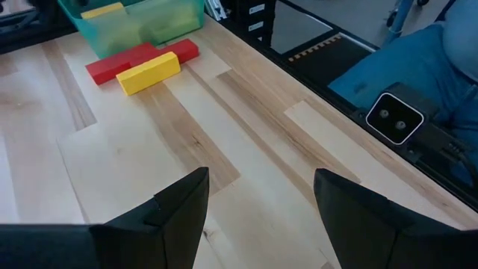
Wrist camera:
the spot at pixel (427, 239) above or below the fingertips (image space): Below.
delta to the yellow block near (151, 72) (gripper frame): 121 mm to the left / 29 mm up / 209 mm forward.
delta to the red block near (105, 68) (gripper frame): 185 mm to the left / 33 mm up / 222 mm forward.
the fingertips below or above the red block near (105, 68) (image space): Below.
